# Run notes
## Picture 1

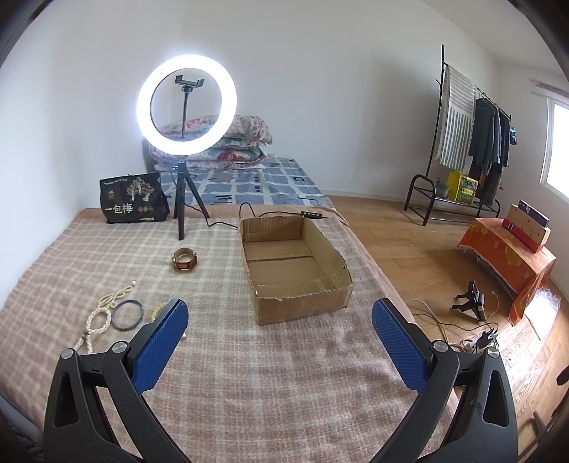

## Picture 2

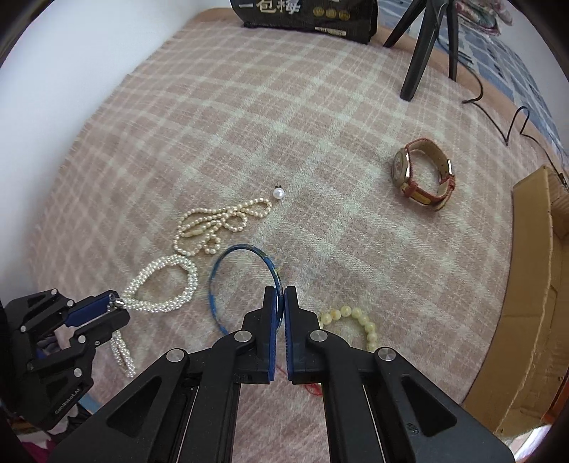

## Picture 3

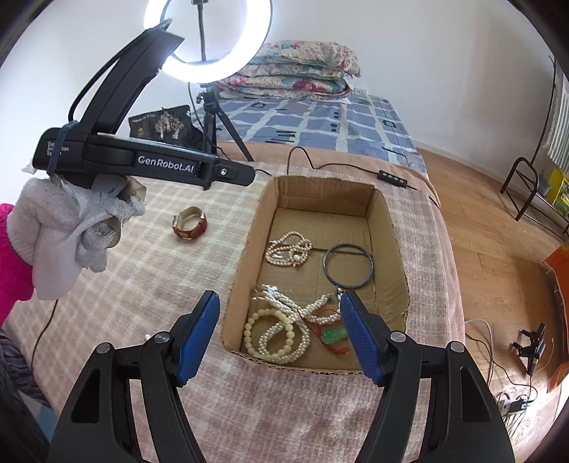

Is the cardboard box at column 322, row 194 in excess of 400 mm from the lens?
No

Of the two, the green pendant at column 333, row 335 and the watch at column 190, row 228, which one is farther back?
The farther one is the watch.

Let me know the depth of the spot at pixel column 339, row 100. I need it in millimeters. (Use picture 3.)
Approximately 914 mm.

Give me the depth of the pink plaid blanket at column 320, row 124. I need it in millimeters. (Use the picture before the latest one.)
It's about 170 mm away.

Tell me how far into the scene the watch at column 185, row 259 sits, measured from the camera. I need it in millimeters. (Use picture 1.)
456 mm.

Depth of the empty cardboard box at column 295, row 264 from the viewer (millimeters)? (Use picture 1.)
About 472 mm.

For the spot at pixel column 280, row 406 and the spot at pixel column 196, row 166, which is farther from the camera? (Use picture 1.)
The spot at pixel column 196, row 166 lies farther out.

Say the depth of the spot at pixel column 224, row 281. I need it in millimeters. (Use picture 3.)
About 280 mm.

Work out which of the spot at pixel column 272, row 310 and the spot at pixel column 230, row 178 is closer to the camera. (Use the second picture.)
Closer: the spot at pixel column 272, row 310

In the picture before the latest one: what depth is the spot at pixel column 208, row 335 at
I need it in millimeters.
About 145 mm.

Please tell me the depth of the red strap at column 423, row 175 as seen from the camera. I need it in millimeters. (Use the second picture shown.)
Estimated at 149 mm.

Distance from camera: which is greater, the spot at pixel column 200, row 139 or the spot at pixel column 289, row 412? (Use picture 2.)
It would be the spot at pixel column 200, row 139.

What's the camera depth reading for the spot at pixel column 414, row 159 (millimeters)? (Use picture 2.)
Around 152 mm.

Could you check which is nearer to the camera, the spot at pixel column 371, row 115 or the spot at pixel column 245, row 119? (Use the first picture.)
The spot at pixel column 245, row 119 is nearer.

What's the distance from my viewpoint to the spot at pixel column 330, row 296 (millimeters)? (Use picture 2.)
Approximately 140 mm.

